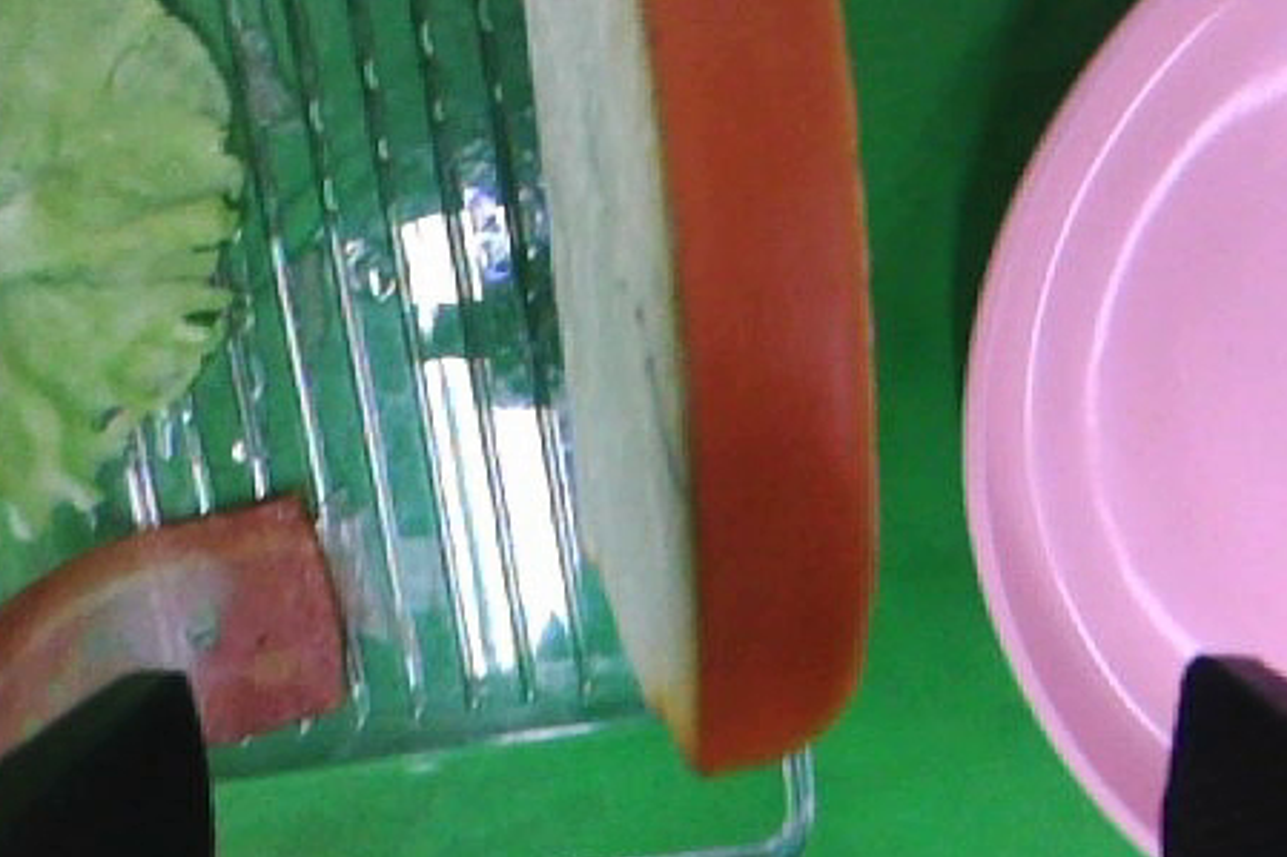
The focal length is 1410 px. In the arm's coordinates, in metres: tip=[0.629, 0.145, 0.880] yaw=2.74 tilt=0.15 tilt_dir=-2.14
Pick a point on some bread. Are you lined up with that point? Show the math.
Bread: pixel (720, 282)
Going straight down, the gripper lands at: (677, 678)
Error right in the image ~ 0.003 m
Error up in the image ~ 0.041 m
Image right, in the arm's axes = (cos(yaw), sin(yaw)) = (cos(2.74), sin(2.74)) = (-0.920, 0.391)
Image up, in the arm's axes = (-sin(yaw), cos(yaw)) = (-0.391, -0.920)
Move = error right * image right + error up * image up = 0.003 * (-0.920, 0.391) + 0.041 * (-0.391, -0.920) = (-0.019, -0.037) m
Goal = tip + move = (0.629, 0.145) + (-0.019, -0.037) = (0.610, 0.108) m
Distance to move = sqrt((-0.019)**2 + (-0.037)**2) = 0.042 m
Lined up (within 0.02 m)? 0.042 >= 0.02, so no
